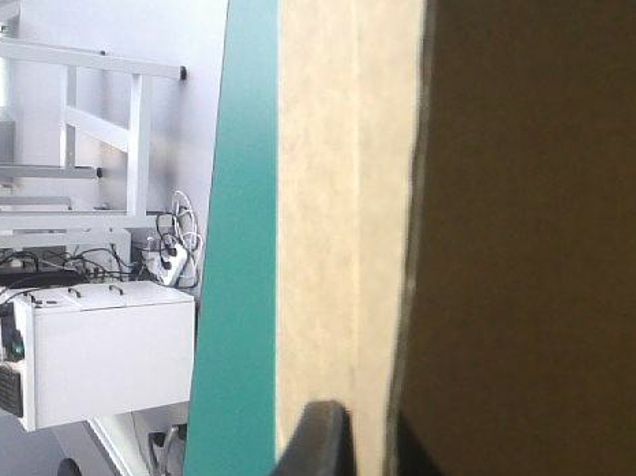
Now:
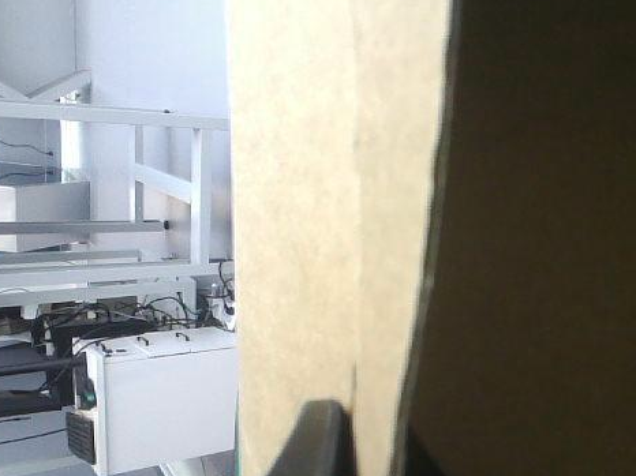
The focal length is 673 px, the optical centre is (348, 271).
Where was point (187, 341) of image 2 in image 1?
[121, 295]
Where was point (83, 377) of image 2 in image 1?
[11, 328]
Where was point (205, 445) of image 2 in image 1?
[138, 401]
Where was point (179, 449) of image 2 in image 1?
[111, 404]
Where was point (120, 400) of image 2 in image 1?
[50, 353]
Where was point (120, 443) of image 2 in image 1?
[49, 397]
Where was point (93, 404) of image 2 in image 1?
[21, 356]
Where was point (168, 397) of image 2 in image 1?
[100, 351]
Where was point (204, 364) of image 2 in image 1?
[138, 318]
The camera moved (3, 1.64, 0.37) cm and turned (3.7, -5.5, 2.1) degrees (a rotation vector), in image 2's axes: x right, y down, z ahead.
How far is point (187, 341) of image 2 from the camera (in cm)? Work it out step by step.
In image 1: (121, 295)
Lens distortion: small
With the camera's turn undone = (121, 295) rotated by (-3.7, 5.5, -2.1) degrees = (192, 344)
Parallax in x = 192 - 187 = 5 px, too small to triangulate
Estimated depth: about 357.2 cm
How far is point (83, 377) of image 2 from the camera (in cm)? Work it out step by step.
In image 1: (11, 328)
Lens distortion: small
With the camera's turn undone = (11, 328) rotated by (-3.7, 5.5, -2.1) degrees = (89, 380)
Parallax in x = 89 - 83 = 6 px, too small to triangulate
Estimated depth: about 340.6 cm
